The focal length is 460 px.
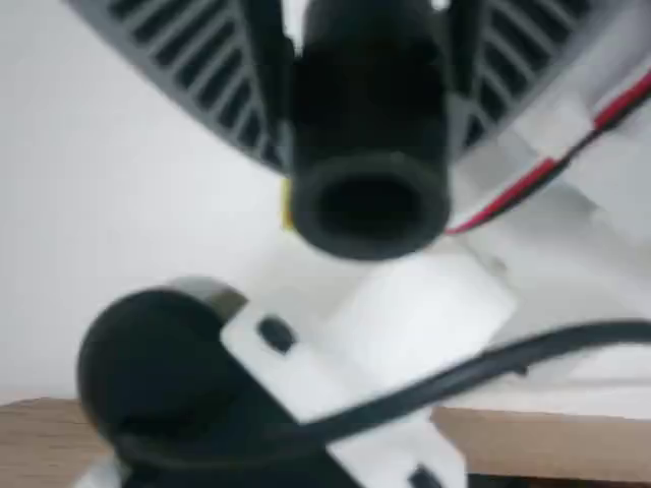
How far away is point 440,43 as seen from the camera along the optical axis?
3.35 inches

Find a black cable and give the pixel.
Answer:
(488,371)

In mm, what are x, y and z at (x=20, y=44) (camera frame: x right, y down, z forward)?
(-268, -170, 386)

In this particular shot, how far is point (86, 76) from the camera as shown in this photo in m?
0.37

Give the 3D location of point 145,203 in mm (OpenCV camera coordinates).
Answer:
(-141, -30, 340)

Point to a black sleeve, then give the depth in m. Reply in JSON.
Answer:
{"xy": [371, 153], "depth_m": 0.073}

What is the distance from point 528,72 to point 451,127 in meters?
0.02

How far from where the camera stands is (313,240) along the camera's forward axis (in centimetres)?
8.9

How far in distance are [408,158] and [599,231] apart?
23.6 cm

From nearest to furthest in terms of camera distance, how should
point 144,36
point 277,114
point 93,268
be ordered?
point 144,36, point 277,114, point 93,268

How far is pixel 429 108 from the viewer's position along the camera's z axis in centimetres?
7.9

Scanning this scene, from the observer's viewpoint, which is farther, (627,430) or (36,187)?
(36,187)

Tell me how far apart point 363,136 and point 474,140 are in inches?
1.01

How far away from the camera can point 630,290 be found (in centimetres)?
25.7

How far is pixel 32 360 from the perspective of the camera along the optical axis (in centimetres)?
34.7

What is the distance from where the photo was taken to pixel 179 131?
340 millimetres

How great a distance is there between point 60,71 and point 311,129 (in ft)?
1.27

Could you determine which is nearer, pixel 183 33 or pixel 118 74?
pixel 183 33

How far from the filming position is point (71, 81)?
1.213ft

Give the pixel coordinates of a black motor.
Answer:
(154, 356)
